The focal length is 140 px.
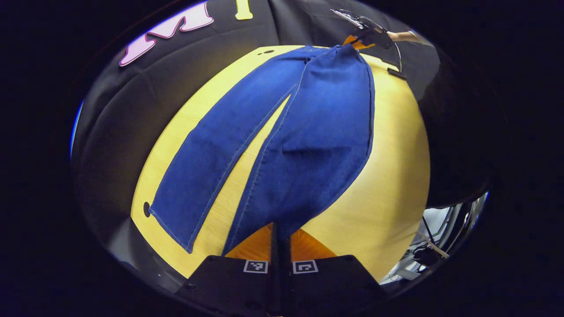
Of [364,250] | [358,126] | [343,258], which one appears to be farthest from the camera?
[358,126]

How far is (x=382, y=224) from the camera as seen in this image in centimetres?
12.5

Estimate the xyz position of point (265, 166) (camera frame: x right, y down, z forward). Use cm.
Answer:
(-1.9, 0.6, 17.9)

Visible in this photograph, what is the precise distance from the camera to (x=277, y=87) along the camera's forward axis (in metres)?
0.219

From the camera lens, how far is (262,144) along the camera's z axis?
0.190m

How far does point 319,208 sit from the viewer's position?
144mm

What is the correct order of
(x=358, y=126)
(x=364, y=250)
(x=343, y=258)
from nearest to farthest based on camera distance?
(x=343, y=258) < (x=364, y=250) < (x=358, y=126)

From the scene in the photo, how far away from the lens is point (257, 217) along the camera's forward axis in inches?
6.12

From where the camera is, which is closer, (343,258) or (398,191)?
(343,258)

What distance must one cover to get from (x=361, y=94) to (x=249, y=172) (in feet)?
0.767

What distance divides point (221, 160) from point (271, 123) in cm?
9.4

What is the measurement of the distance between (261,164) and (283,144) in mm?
40

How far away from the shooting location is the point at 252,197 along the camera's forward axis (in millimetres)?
168

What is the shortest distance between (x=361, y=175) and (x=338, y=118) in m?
0.094

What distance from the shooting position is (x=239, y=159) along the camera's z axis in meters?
0.189

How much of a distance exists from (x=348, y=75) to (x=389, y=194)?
9.84 inches

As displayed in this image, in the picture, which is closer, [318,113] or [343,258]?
[343,258]

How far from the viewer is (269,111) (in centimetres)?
20.5

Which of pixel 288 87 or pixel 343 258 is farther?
pixel 288 87

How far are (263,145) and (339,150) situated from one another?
99 mm

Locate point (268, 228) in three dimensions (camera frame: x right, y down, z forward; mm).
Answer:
(-12, 73, 121)

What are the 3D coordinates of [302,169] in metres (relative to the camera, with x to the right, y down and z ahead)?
(0.026, 0.010, 0.167)

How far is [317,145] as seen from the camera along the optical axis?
0.170 m
